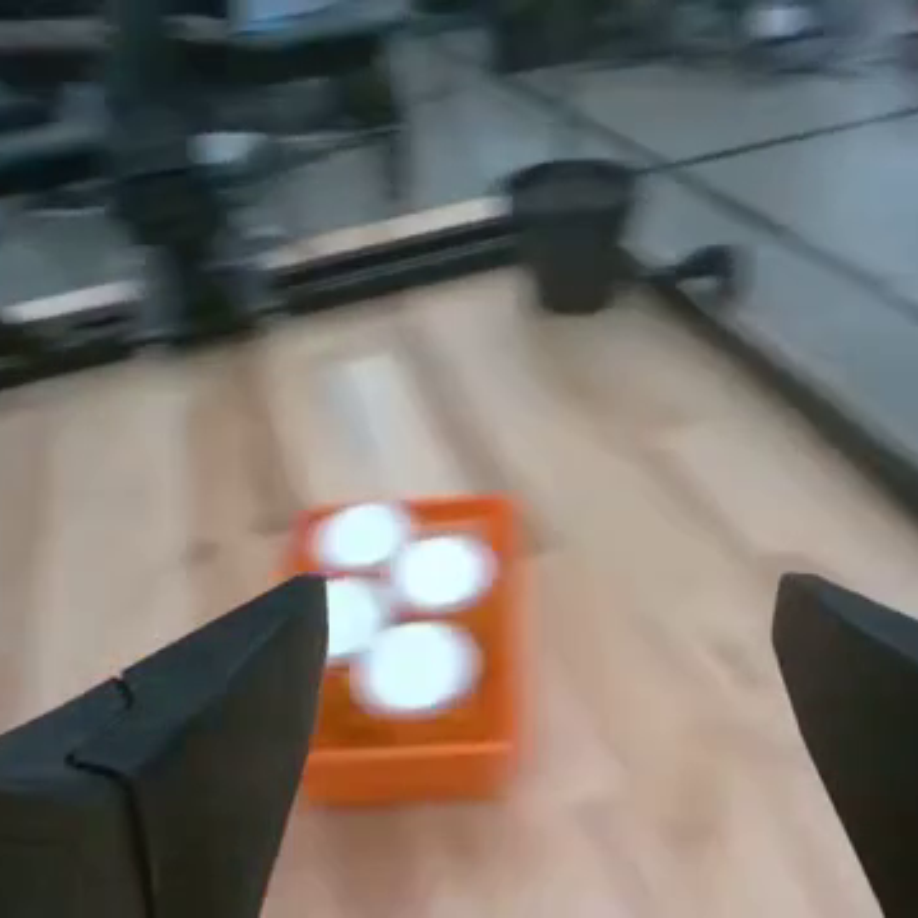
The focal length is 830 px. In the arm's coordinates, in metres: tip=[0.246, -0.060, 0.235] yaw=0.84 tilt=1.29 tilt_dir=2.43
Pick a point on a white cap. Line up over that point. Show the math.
White cap: pixel (416, 666)
Going straight down, the gripper lands: below the picture
Offset right in the picture ≈ -0.047 m
Offset up in the picture ≈ 0.147 m
Picture right, in the arm's axes = (cos(yaw), sin(yaw)) = (cos(0.84), sin(0.84)) = (0.667, 0.745)
Picture up, in the arm's axes = (-sin(yaw), cos(yaw)) = (-0.745, 0.667)
Move = offset right × picture right + offset up × picture up = -0.047 × (0.667, 0.745) + 0.147 × (-0.745, 0.667) = (-0.141, 0.063) m
Goal = tip + move = (0.246, -0.060) + (-0.141, 0.063) = (0.105, 0.003) m
Distance to move = √((-0.141)² + 0.063²) = 0.154 m
Lined up already (within 0.02 m)? 0.154 ≥ 0.02, so no
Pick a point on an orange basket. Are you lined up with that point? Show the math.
Orange basket: pixel (383, 761)
Going straight down, the gripper lands: below the picture
Offset right in the picture ≈ -0.064 m
Offset up in the picture ≈ 0.125 m
Picture right, in the arm's axes = (cos(yaw), sin(yaw)) = (cos(0.84), sin(0.84)) = (0.667, 0.745)
Picture up, in the arm's axes = (-sin(yaw), cos(yaw)) = (-0.745, 0.667)
Move = offset right × picture right + offset up × picture up = -0.064 × (0.667, 0.745) + 0.125 × (-0.745, 0.667) = (-0.136, 0.036) m
Goal = tip + move = (0.246, -0.060) + (-0.136, 0.036) = (0.110, -0.024) m
Distance to move = √((-0.136)² + 0.036²) = 0.141 m
Lined up (within 0.02 m)? 0.141 ≥ 0.02, so no
